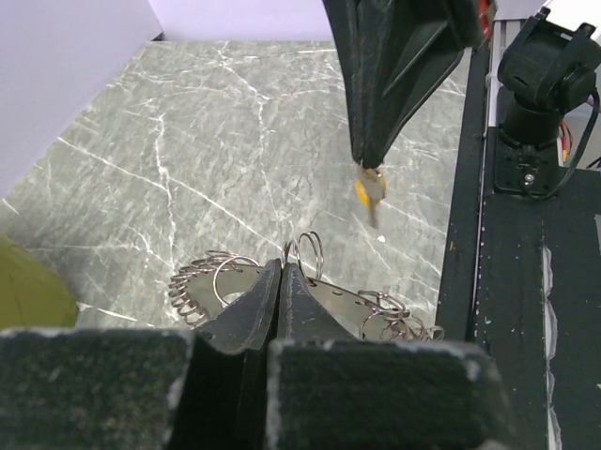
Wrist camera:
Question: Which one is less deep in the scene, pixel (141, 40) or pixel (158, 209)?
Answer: pixel (158, 209)

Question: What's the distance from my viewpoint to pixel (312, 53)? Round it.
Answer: around 0.70 m

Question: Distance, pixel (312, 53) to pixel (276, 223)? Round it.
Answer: around 0.39 m

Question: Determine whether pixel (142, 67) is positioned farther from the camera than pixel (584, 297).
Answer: yes

